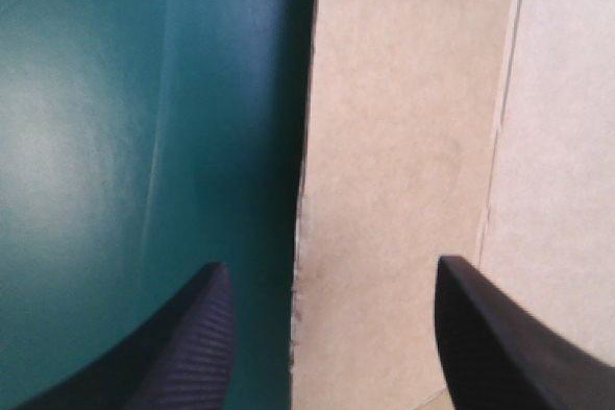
Input: Distance from the end of the fingers to the teal-green cover at [94, 125], please. Answer in inches.
Output: 4.3 in.
